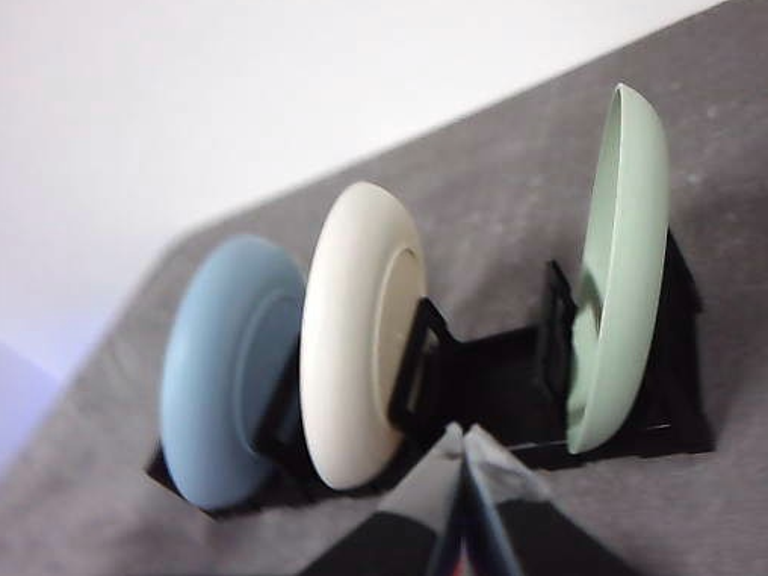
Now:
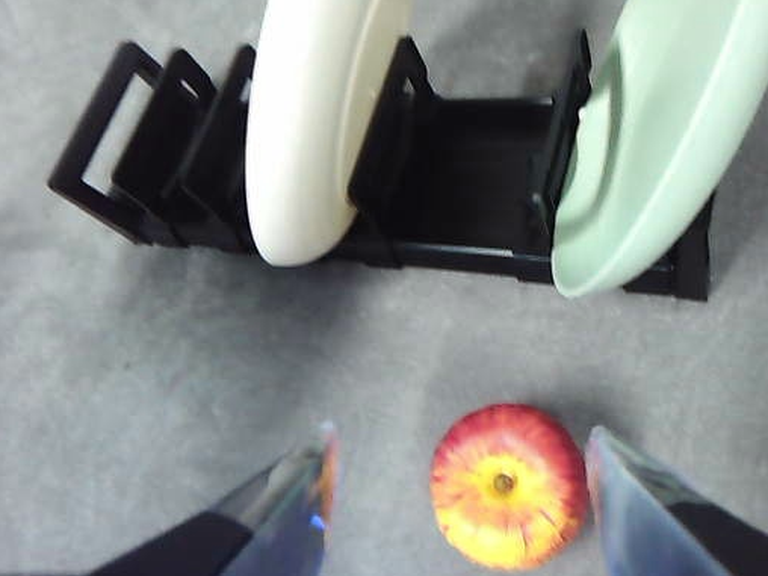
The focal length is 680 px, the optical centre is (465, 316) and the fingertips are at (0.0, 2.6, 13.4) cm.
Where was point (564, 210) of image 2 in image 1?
[573, 400]
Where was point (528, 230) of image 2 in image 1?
[546, 423]
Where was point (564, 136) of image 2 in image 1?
[558, 341]
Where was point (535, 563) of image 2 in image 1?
out of view
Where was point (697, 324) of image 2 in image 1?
[711, 471]
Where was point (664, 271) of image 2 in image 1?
[662, 429]
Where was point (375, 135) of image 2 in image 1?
[407, 370]
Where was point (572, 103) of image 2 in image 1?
[557, 314]
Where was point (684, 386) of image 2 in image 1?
[712, 529]
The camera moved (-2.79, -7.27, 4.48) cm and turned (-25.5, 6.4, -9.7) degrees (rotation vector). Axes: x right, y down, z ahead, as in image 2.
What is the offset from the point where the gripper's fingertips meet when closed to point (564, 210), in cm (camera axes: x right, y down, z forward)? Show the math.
Same point in image 1: (573, 400)
Lens distortion: small
With the camera's turn undone = (573, 400) rotated by (25.5, -6.4, 9.7) degrees = (509, 102)
Shift in y = 102 - 210 = -108 px
Pixels from centre = 102 - 316 = -214 px
Depth = (focal length · move down - pixels from centre · move ahead) / shift = (680 · (-7.27) - (-214) · 4.48) / (-108) = (-4943.6 - (-958.72)) / (-108) = -3984.88 / (-108) = 36.9 cm
Right of the camera = (x - centre x) · depth / focal length = (564 - 465) · 36.9 / 680 = 5.4 cm
Down from the camera = (y - centre y) · depth / focal length = (210 - 316) · 36.9 / 680 = -5.8 cm
Offset = (right, down, depth) - fingertips = (5.4, -5.8, 36.9) - (0.0, 2.6, 13.4) = (5.4, -8.4, 23.5) cm
Between the fingers? no
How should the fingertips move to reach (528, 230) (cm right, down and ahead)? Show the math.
Same point in image 1: (546, 423)
Lens distortion: small
With the camera's turn undone = (546, 423) rotated by (25.5, -6.4, 9.7) degrees = (477, 121)
Shift in y = 121 - 230 = -109 px
Pixels from centre = 121 - 316 = -195 px
Depth = (focal length · move down - pixels from centre · move ahead) / shift = (680 · (-7.27) - (-195) · 4.48) / (-109) = (-4943.6 - (-873.6)) / (-109) = -4070 / (-109) = 37.3 cm
Right of the camera = (x - centre x) · depth / focal length = (528 - 465) · 37.3 / 680 = 3.5 cm
Down from the camera = (y - centre y) · depth / focal length = (230 - 316) · 37.3 / 680 = -4.7 cm
Offset = (right, down, depth) - fingertips = (3.5, -4.7, 37.3) - (0.0, 2.6, 13.4) = (3.5, -7.3, 23.9) cm
Between the fingers? no
